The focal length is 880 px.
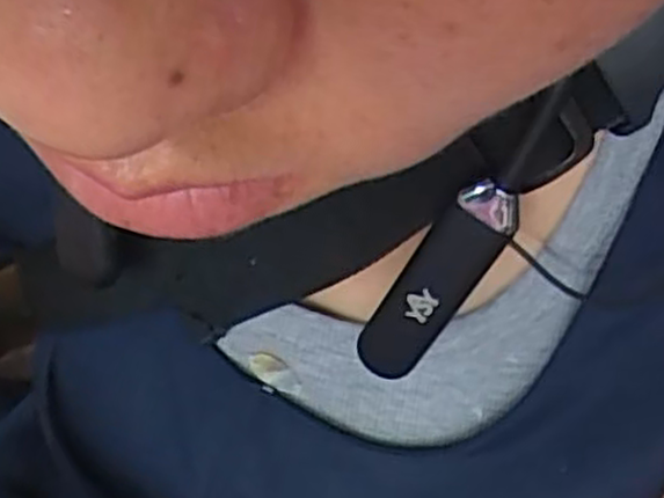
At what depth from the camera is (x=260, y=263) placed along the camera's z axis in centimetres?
25.7

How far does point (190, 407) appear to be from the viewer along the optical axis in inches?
11.53

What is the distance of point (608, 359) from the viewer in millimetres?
236

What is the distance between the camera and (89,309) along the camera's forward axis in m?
0.30

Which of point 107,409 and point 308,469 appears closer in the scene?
point 308,469

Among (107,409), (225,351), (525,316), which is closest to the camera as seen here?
(525,316)

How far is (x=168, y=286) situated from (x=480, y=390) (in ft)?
0.33

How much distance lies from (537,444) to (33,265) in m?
0.17

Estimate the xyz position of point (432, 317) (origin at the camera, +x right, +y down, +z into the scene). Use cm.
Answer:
(2.7, 1.9, 23.7)

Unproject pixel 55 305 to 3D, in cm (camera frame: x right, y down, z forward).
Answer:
(-9.5, 1.9, 30.2)

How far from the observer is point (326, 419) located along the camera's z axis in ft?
0.92

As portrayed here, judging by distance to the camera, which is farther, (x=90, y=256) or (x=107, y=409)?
(x=107, y=409)

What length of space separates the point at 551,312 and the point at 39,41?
194mm

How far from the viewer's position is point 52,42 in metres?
0.07

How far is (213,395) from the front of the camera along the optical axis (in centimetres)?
28.8

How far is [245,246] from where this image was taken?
25.6cm

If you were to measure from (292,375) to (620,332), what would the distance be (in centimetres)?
10.3

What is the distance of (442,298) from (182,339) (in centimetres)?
9.3

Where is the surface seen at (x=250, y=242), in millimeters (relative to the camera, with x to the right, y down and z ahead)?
(-24, -2, 255)

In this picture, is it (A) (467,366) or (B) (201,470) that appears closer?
(A) (467,366)

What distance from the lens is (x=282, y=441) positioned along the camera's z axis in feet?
0.94

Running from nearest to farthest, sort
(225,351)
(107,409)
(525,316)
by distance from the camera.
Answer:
(525,316) < (225,351) < (107,409)

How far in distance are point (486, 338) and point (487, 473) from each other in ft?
0.14
